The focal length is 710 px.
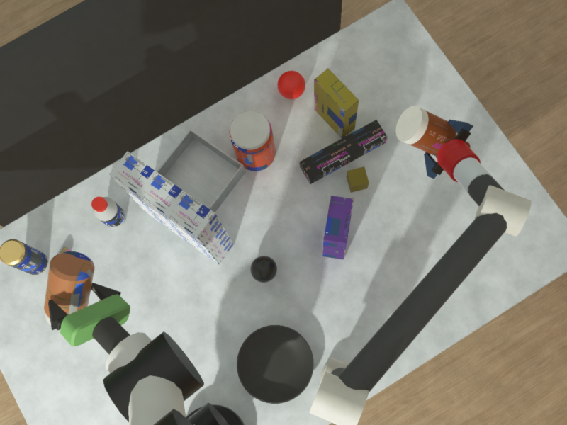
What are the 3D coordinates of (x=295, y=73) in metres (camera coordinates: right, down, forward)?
(0.027, -0.308, 1.562)

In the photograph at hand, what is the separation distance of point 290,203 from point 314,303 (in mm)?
224

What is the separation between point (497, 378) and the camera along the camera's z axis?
6.775 feet

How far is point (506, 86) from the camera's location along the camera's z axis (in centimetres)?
228.5

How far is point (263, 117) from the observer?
1433mm

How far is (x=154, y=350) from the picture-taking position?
106.8 cm

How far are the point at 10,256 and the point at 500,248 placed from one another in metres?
1.01

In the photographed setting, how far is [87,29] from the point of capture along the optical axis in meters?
1.53

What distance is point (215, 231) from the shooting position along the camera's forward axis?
1324 mm

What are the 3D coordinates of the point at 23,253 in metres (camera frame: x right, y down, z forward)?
(-0.520, 0.083, 1.409)

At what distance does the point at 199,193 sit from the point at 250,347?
355 mm

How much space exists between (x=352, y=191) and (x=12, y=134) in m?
0.85

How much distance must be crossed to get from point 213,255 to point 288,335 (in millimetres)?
229

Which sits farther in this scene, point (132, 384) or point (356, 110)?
point (356, 110)

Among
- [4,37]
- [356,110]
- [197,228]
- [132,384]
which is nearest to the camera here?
[132,384]

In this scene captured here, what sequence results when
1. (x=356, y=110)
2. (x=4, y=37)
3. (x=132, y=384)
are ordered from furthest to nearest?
(x=4, y=37), (x=356, y=110), (x=132, y=384)

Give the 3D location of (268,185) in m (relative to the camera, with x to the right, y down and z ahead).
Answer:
(-0.032, -0.060, 1.557)

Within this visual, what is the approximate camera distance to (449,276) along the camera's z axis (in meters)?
1.04

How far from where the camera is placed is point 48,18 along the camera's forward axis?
2.42 metres

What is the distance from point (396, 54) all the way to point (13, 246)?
3.061 feet

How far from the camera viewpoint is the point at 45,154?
1902 millimetres

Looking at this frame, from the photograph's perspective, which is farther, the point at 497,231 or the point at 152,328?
the point at 152,328

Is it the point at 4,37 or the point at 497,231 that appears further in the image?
the point at 4,37
